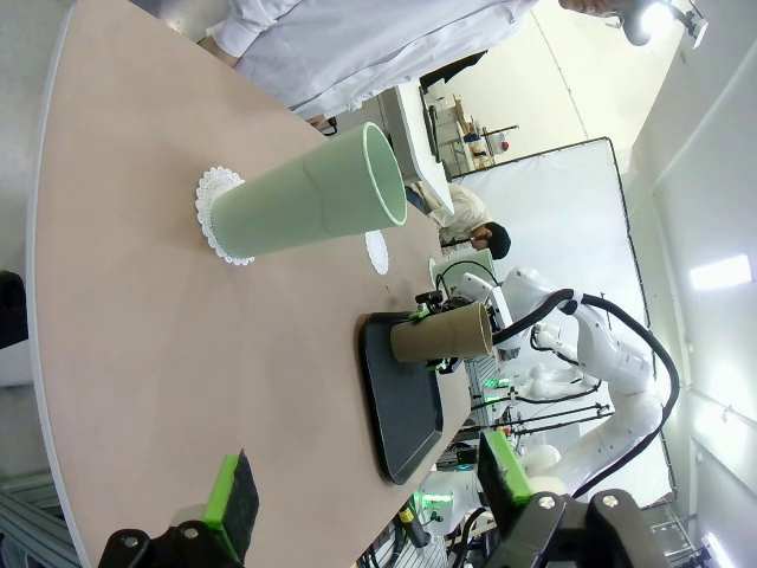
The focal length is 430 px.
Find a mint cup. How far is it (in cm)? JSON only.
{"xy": [311, 199], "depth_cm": 31.8}
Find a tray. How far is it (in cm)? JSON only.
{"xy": [398, 408], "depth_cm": 67.2}
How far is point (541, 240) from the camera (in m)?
3.50
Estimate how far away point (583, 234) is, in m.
3.39
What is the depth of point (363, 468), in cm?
53.2
